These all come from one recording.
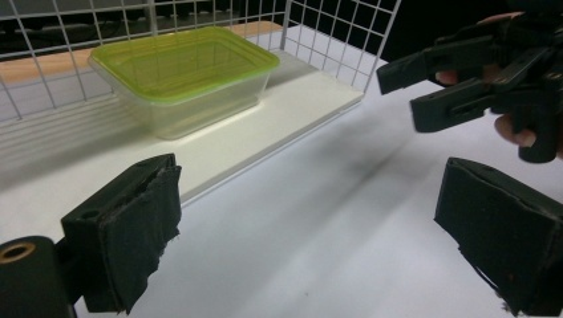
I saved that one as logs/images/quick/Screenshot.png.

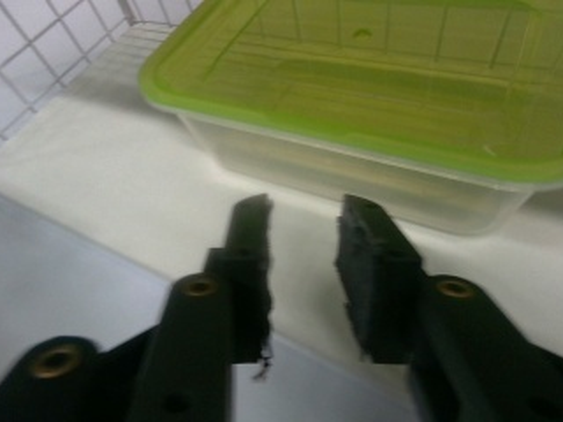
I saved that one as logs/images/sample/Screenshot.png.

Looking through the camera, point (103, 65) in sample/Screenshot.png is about 0.25 meters away.
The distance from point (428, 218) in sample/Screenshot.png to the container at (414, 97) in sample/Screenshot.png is 0.07 meters.
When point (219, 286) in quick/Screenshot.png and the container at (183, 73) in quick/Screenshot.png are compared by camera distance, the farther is the container at (183, 73) in quick/Screenshot.png.
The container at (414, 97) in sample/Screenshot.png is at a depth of 0.19 meters.
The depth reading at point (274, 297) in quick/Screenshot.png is 0.18 meters.
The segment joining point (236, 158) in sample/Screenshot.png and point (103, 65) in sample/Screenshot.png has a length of 0.15 meters.
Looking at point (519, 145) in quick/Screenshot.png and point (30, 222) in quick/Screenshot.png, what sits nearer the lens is point (30, 222) in quick/Screenshot.png.
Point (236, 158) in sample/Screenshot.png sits 0.17 meters from the camera.
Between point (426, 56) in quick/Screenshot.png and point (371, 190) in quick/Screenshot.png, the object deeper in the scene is point (371, 190) in quick/Screenshot.png.
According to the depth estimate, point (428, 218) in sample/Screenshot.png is 0.14 meters from the camera.
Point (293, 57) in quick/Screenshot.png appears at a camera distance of 0.44 meters.
